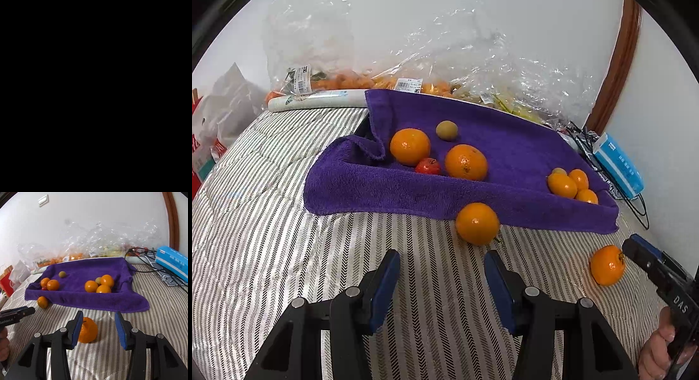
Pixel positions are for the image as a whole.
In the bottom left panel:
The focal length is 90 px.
How much distance separates the camera from the purple towel located at (91, 270)? Roughly is fine.
Answer:
Roughly 33 centimeters.
From the camera's point of view, which is nearer: point (64, 225) or point (87, 289)?
Answer:
Point (87, 289), it seems.
Where along the depth axis is point (47, 357), counting from the camera? Roughly is fine.
Answer:
It's about 10 centimeters away.
Estimate the camera's range to point (114, 254). Roughly is fine.
Answer:
33 centimeters from the camera.
Does point (28, 325) sit beyond the 40 centimeters mark from the camera? Write 1 for yes and 0 for no.
Answer:
0
Between point (134, 298) and point (163, 261), which is at greater depth?
Answer:
Probably point (163, 261).
